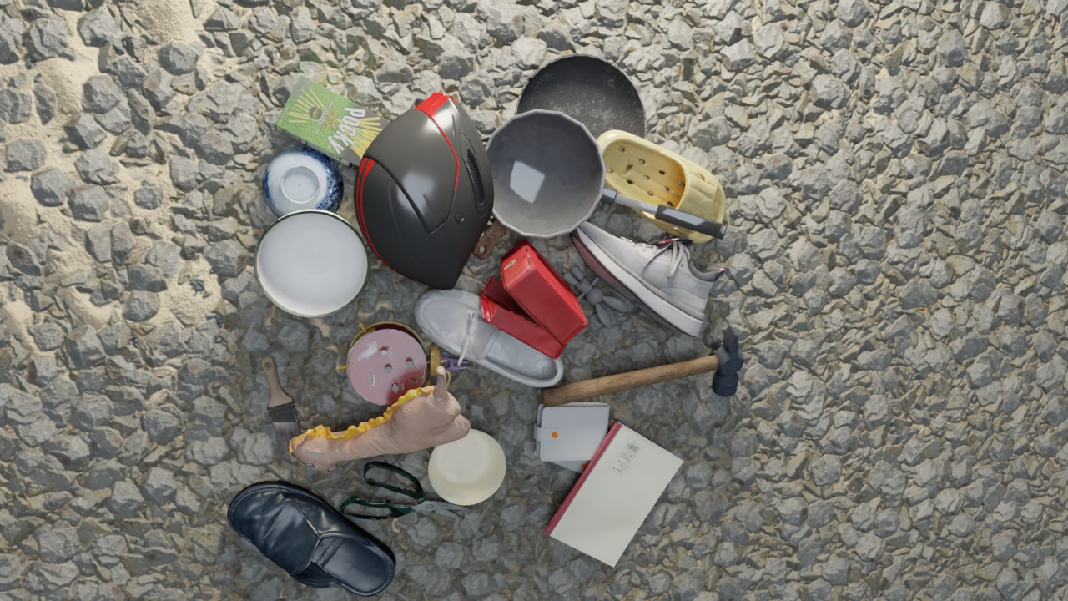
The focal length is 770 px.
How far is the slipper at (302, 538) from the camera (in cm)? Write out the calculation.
Opposite edges: (241, 490), (381, 592)
Physical span across the line of sight: about 25.3 cm
Span in pixels = sqrt((381 - 241)^2 + (592 - 490)^2) = 173 px
Distance = focal length * physical span / span in pixels = 770 * 25.3 / 173 = 112.6 cm
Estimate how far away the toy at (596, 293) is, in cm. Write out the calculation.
Opposite edges: (565, 266), (618, 321)
Physical span across the line of sight: about 11.9 cm
Span in pixels = sqrt((618 - 565)^2 + (321 - 266)^2) = 76 px
Distance = focal length * physical span / span in pixels = 770 * 11.9 / 76 = 120.6 cm
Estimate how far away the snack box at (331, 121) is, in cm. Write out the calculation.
Opposite edges: (286, 100), (369, 145)
Physical span across the line of sight: about 13.3 cm
Span in pixels = sqrt((369 - 286)^2 + (145 - 100)^2) = 94 px
Distance = focal length * physical span / span in pixels = 770 * 13.3 / 94 = 108.9 cm
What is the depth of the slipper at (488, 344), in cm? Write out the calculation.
Opposite edges: (426, 292), (547, 387)
Physical span across the line of sight: about 23.0 cm
Span in pixels = sqrt((547 - 426)^2 + (387 - 292)^2) = 154 px
Distance = focal length * physical span / span in pixels = 770 * 23.0 / 154 = 115.0 cm
